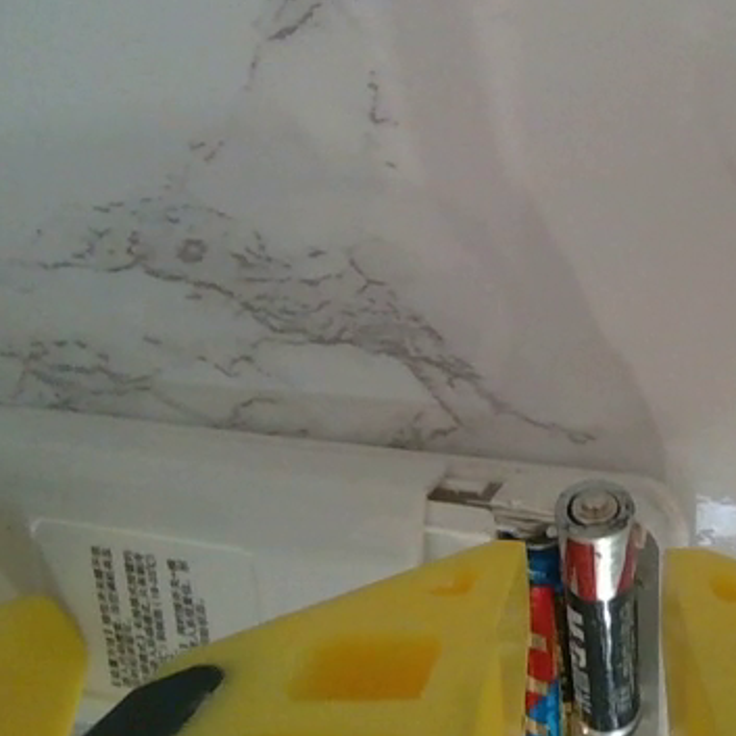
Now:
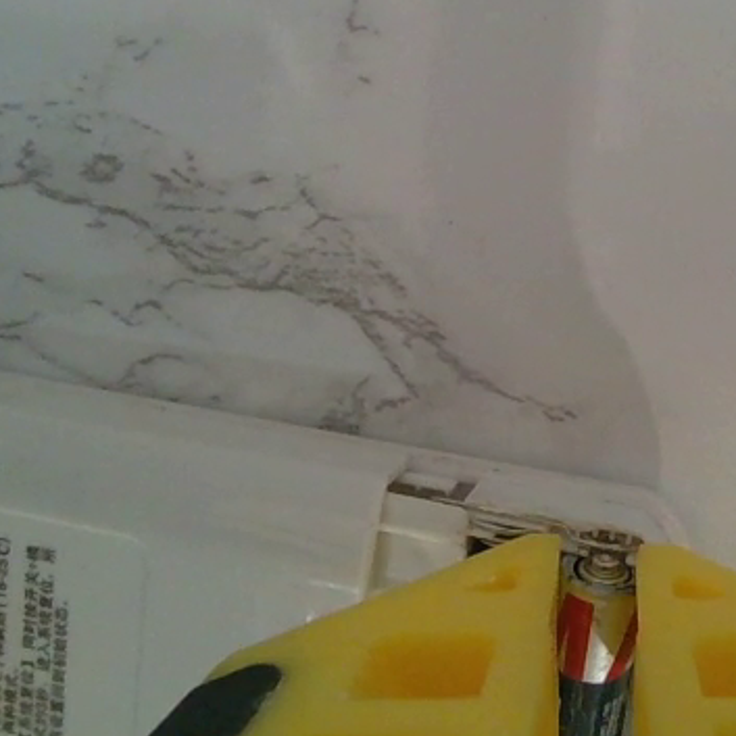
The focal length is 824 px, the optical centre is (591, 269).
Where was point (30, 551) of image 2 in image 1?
[170, 563]
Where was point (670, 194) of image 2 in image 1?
[658, 248]
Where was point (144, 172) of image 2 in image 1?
[225, 251]
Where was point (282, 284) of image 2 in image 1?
[344, 338]
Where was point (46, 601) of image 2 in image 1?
[188, 600]
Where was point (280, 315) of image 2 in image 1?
[345, 364]
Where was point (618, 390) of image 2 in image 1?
[628, 416]
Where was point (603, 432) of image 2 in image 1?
[619, 451]
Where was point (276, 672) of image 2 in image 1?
on the gripper
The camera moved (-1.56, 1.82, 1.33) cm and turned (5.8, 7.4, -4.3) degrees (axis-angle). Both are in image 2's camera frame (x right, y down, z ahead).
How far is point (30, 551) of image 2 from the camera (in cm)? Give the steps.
Match in image 1: (170, 563)
Lens distortion: too large to triangulate
Estimated depth ≈ 9.7 cm
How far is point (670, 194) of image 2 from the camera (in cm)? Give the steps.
Match in image 1: (658, 248)
Lens distortion: small
With the camera's turn undone = (658, 248) rotated by (-5.8, -7.4, 4.3) degrees = (550, 333)
Shift in y = 333 - 194 = 139 px
Pixels from centre = 333 - 269 = 64 px
Depth = (focal length * move down - pixels from centre * move ahead) / shift = (824 * 1.82 - 64 * 1.33) / 139 = (1499.68 - 85.12) / 139 = 1414.56 / 139 = 10.2 cm
